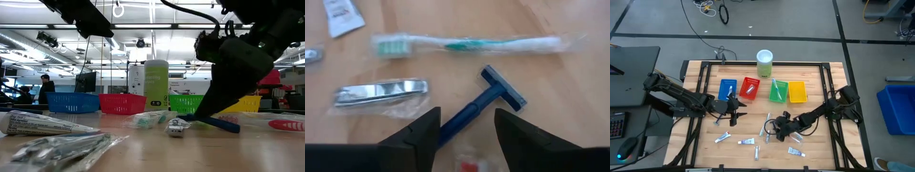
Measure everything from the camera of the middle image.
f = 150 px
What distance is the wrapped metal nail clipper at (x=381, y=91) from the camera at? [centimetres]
Estimated at 12.5 cm.
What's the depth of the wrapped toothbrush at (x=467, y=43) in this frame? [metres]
Close to 0.130 m.
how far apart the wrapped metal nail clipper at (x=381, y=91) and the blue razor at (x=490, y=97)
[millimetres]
roughly 86 mm
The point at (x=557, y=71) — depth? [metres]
Estimated at 0.122 m.
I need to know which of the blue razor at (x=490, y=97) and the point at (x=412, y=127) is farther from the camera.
It's the blue razor at (x=490, y=97).
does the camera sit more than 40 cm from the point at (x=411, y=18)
no
